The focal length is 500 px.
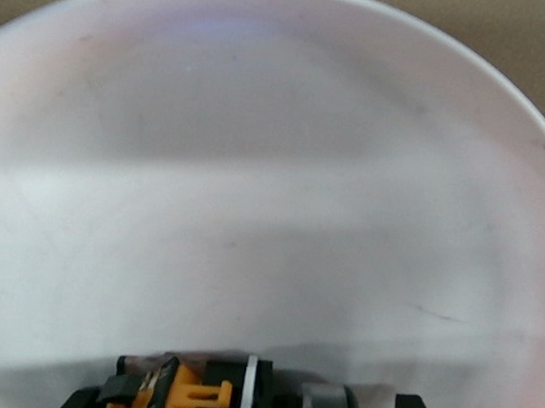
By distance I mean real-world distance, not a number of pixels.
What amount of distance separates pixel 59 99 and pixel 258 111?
4.3 cm

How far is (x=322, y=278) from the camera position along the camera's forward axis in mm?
129

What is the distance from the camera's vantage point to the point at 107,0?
91 millimetres

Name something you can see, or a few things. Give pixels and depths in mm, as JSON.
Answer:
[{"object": "pink plate", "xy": [258, 173], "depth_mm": 119}]

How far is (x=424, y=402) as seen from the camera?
5.60 inches

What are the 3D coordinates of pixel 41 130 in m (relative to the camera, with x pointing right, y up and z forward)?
(-0.051, 0.016, 0.112)

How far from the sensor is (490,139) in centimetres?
11.1

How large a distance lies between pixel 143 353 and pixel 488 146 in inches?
4.04

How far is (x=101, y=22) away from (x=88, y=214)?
46 millimetres

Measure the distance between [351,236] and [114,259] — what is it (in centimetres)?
6.0

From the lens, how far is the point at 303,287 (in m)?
0.130

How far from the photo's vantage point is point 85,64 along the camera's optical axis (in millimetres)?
105

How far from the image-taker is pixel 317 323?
13.4 cm

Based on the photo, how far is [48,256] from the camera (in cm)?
12.4

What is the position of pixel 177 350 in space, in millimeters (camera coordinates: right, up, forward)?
(-26, -40, 135)

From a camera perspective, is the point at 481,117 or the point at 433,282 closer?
the point at 481,117

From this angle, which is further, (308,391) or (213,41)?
(308,391)
